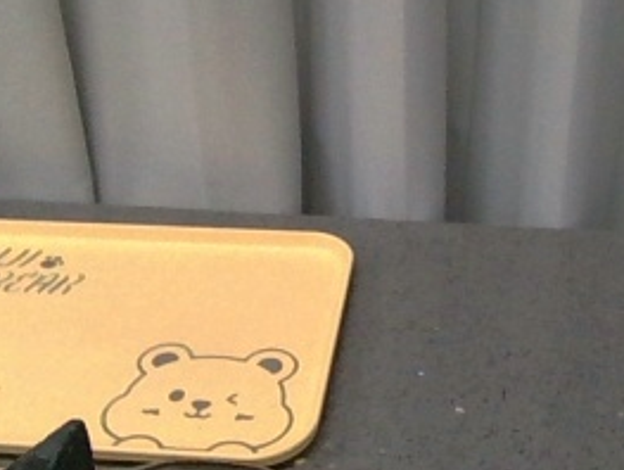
the surface at column 209, row 100 distance to camera: 691 mm
farther target (the surface at column 22, row 103, the surface at column 596, row 459): the surface at column 22, row 103
the surface at column 148, row 229 rearward offset from the surface at column 236, row 464: 219 mm
the surface at column 347, row 20 depth (from camera): 668 mm
depth of the surface at column 74, row 172: 755 mm
measured distance the surface at column 596, row 459 to the surface at column 347, row 20: 347 mm
spatial distance the surface at column 22, row 103 to the surface at column 236, row 464: 355 mm
spatial distance the surface at column 74, row 172 to the surface at column 148, row 229: 89 mm
